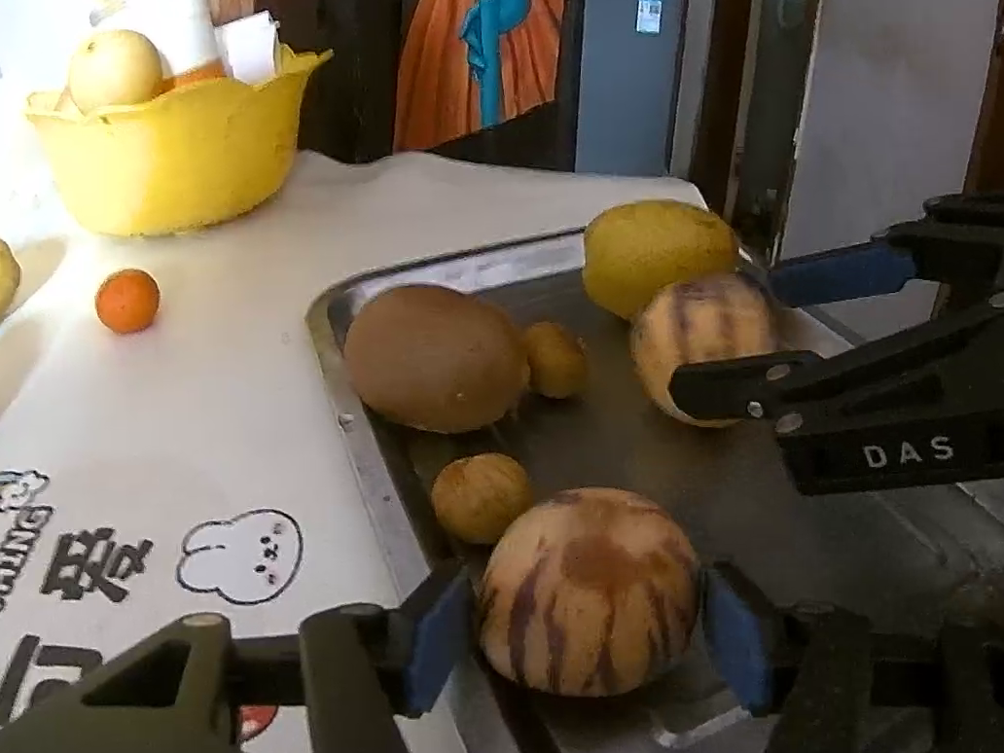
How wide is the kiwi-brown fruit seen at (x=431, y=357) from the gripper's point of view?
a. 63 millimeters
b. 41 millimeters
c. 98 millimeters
a
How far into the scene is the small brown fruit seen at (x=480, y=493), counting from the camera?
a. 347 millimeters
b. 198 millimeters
b
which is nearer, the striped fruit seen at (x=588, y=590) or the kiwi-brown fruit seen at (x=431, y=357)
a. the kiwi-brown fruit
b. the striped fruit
b
